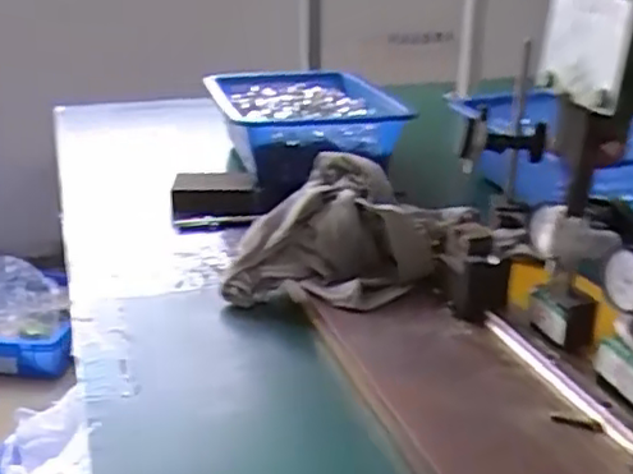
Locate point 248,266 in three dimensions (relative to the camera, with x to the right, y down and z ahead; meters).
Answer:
(-0.059, 0.026, 0.665)

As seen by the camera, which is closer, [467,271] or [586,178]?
[586,178]

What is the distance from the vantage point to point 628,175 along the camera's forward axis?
67.6 cm

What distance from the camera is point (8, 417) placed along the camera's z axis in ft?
6.272

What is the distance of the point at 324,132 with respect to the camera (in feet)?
2.977

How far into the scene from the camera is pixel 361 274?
64.6cm

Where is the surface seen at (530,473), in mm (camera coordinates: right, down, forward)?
(123, 137, 443)

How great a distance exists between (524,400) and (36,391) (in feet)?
5.410

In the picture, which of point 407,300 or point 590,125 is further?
point 407,300

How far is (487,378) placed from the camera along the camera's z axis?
523mm

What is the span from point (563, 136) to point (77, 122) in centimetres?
125.8

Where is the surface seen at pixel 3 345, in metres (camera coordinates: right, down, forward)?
(-0.795, 0.276, 1.922)

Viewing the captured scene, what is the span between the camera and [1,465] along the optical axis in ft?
4.842

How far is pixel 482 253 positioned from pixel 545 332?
7.7cm

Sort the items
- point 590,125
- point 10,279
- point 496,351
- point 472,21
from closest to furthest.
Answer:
point 590,125 < point 496,351 < point 472,21 < point 10,279

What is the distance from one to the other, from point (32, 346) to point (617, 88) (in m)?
1.781

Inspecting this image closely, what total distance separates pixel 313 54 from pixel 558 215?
3.017ft

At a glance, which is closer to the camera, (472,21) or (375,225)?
(375,225)

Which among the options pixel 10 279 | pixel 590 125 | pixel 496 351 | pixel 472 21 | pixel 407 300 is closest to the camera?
pixel 590 125

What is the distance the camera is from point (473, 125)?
688mm

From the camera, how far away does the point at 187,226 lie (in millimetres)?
842

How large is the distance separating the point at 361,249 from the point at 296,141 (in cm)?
29.8

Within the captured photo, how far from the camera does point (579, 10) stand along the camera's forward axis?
0.422m
